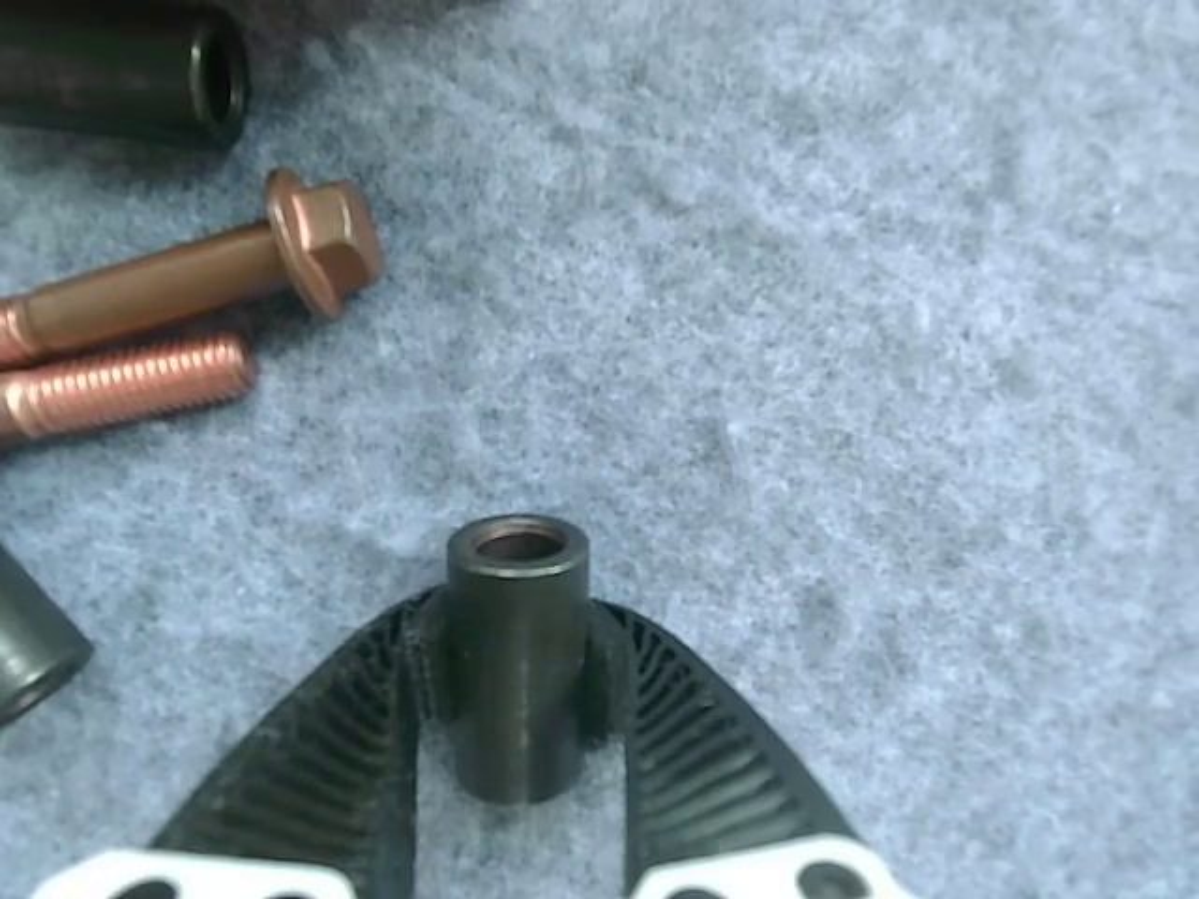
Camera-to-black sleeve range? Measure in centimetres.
I'd estimate 11 cm.
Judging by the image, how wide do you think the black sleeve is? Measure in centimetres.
roughly 2 cm
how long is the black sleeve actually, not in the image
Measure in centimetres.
I'd put the black sleeve at 4 cm.
